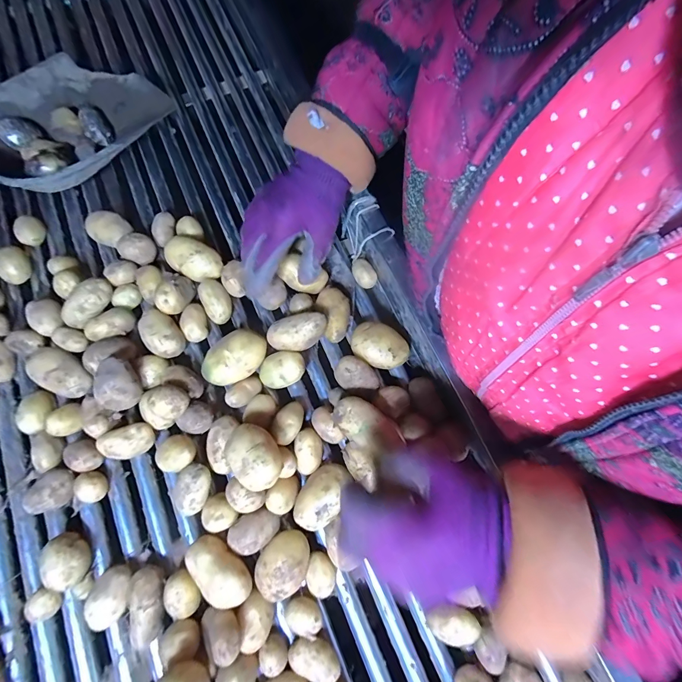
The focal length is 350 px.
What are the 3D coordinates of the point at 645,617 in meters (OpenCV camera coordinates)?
(0.158, 0.143, 0.183)

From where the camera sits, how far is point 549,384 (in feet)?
0.727

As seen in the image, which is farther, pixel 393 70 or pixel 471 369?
pixel 393 70

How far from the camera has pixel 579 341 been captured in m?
0.186

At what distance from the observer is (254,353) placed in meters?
0.385

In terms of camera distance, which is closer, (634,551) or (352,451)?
(634,551)

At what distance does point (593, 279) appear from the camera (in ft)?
0.544

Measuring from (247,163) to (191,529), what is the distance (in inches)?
18.65

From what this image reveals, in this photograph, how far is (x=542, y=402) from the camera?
0.789 feet

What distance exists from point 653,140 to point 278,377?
33.8 centimetres

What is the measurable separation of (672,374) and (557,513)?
0.098 meters

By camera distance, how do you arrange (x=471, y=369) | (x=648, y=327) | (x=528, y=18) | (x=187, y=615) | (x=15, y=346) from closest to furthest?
(x=528, y=18), (x=648, y=327), (x=471, y=369), (x=187, y=615), (x=15, y=346)

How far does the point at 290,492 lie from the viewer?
35.4cm

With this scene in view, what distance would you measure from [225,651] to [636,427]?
34.6cm

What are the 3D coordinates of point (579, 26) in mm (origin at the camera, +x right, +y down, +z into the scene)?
(82, -108, 121)

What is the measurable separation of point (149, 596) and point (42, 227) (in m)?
0.456

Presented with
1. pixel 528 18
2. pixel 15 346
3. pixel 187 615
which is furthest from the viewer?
pixel 15 346

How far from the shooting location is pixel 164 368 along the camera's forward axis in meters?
0.391

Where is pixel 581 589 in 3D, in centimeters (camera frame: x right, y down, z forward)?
(12.5, 12.9, 18.4)

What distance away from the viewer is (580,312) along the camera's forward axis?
0.179 m

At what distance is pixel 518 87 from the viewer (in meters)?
0.141

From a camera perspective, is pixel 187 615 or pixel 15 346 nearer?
pixel 187 615

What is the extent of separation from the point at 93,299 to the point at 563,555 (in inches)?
18.86
